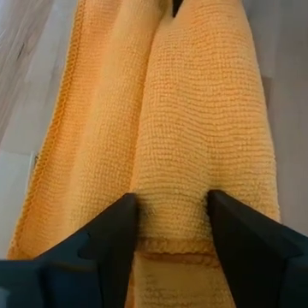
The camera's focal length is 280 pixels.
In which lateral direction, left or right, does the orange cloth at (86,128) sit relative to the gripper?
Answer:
left
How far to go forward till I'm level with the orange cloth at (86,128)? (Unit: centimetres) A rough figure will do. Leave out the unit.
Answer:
2
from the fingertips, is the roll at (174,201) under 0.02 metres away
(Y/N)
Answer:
Y
